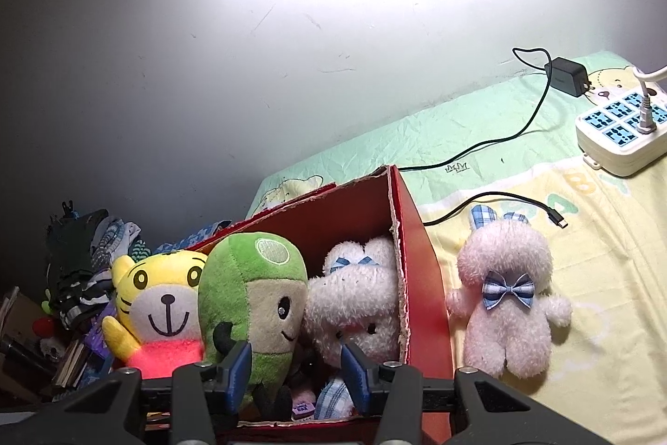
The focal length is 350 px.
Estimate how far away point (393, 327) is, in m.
0.21
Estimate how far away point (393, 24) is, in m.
0.44
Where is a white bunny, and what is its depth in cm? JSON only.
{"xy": [506, 267], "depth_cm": 21.3}
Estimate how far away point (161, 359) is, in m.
0.29
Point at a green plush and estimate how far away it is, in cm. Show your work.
Pixel: (252, 288)
Edge pixels: (198, 308), (299, 330)
Size in pixels = √((299 - 198)² + (330 - 308)²) = 103 px
Actual size ≈ 6.6 cm
Depth = focal length · actual size / size in pixels = 350 · 6.6 / 103 = 22.4 cm
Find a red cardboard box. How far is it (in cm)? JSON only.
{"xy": [363, 209], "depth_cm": 28.2}
